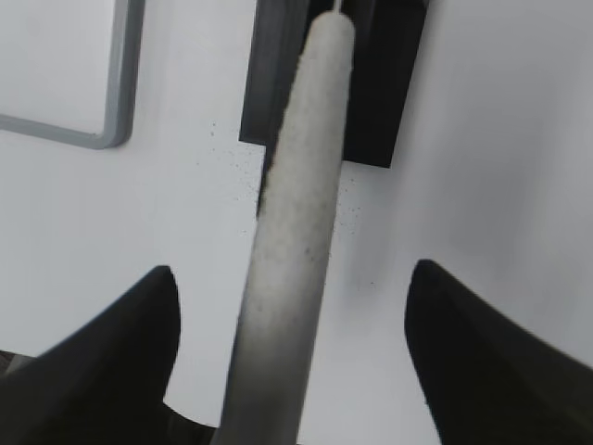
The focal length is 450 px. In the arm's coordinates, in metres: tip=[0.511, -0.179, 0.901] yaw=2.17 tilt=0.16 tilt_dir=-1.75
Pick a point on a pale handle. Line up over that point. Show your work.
Pale handle: at (296, 242)
Where the gripper would land: (294, 300)
Offset right in the image ≈ 0.002 m
Offset up in the image ≈ 0.025 m
Image right, in the arm's axes = (cos(yaw), sin(yaw)) = (cos(2.17), sin(2.17)) = (-0.564, 0.826)
Image up, in the arm's axes = (-sin(yaw), cos(yaw)) = (-0.826, -0.564)
Move = offset right × image right + offset up × image up = 0.002 × (-0.564, 0.826) + 0.025 × (-0.826, -0.564) = (-0.022, -0.012) m
Target = tip + move = (0.511, -0.179) + (-0.022, -0.012) = (0.489, -0.191) m
Distance to move = √((-0.022)² + (-0.012)²) = 0.025 m
Already lined up (within 0.02 m)? 0.025 ≥ 0.02, so no
